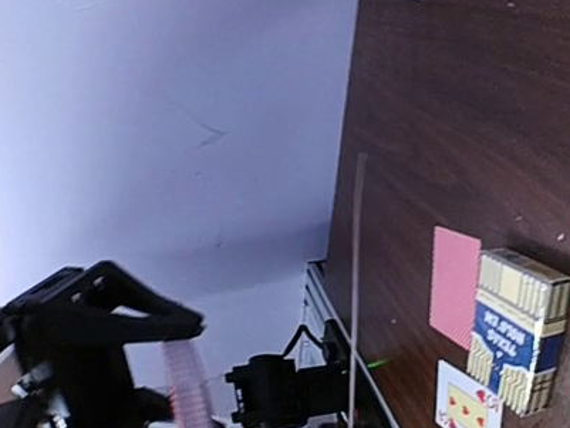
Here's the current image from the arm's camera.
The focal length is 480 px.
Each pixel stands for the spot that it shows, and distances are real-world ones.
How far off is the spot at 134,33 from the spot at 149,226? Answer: about 26.3 cm
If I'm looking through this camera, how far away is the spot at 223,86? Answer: about 58.7 cm
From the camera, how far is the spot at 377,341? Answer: about 50.9 cm
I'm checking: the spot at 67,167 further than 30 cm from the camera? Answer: yes
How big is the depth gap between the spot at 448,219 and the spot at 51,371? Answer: about 14.1 cm
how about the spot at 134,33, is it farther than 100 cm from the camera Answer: no
